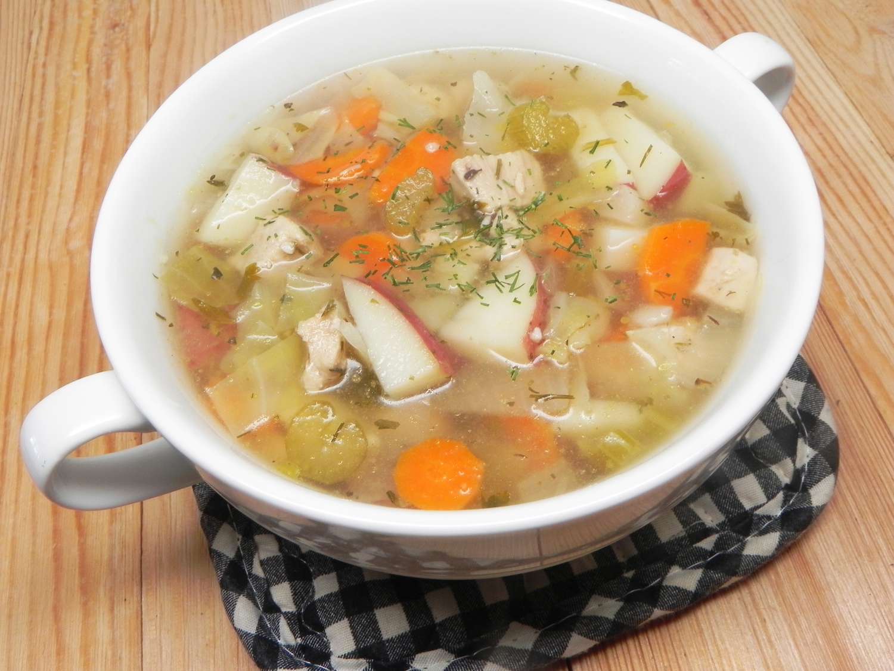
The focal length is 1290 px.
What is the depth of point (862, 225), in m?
0.284
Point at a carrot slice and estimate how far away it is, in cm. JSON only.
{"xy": [342, 166], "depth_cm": 25.8}
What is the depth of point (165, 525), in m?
0.253
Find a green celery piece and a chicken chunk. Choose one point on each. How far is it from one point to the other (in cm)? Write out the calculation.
Green celery piece: pixel (262, 388), depth ≈ 22.6 cm
Chicken chunk: pixel (276, 244), depth ≈ 24.1 cm
Gap in the image plane ≈ 2.6 cm
Depth gap = 24.1 - 22.6 = 1.5 cm
Straight-line distance = sqrt(gap in the image plane^2 + depth gap^2) = sqrt(2.6^2 + 1.5^2) = 3.0 cm
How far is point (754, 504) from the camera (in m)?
0.240
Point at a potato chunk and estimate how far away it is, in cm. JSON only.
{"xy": [247, 203], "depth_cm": 24.9}
